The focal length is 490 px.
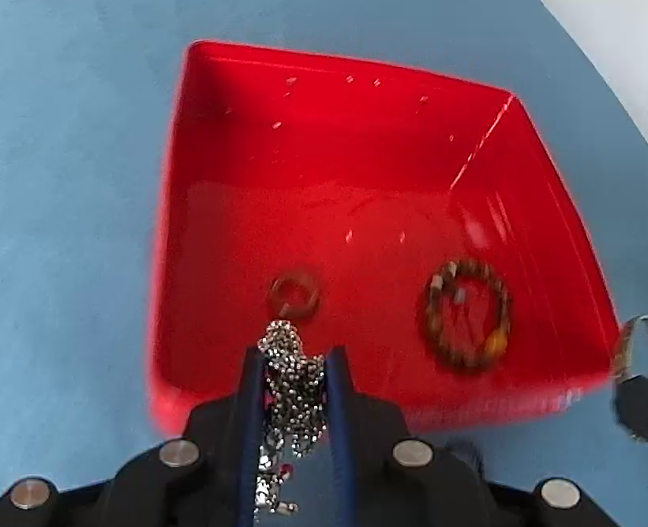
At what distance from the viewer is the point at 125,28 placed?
0.355m

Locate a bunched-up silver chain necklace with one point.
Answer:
(292,399)

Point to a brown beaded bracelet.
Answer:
(466, 316)

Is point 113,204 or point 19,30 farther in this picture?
point 19,30

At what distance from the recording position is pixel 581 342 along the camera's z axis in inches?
10.59

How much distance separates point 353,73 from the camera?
31.3cm

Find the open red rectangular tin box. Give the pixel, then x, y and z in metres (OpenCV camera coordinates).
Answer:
(375, 168), at (0.036, -0.066, 0.335)

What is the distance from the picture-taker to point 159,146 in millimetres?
295

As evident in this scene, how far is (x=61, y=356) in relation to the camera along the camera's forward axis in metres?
0.209

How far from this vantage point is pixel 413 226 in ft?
1.030

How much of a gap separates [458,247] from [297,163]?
121 millimetres

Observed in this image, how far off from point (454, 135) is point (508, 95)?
0.186 feet

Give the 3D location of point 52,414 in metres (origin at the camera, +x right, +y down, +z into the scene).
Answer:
(-0.125, 0.072, 0.193)

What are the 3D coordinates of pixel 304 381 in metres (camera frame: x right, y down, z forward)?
(-0.004, 0.026, 0.106)

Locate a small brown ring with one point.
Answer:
(294, 295)

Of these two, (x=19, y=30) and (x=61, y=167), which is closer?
(x=61, y=167)

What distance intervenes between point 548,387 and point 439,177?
0.611 ft

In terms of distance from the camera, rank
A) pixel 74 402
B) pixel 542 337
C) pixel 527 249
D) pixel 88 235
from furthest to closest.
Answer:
pixel 527 249 > pixel 542 337 > pixel 88 235 > pixel 74 402

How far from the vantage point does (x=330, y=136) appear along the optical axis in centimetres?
34.0

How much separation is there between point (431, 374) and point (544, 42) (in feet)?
1.855

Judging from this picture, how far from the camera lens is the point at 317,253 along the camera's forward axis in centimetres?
28.2
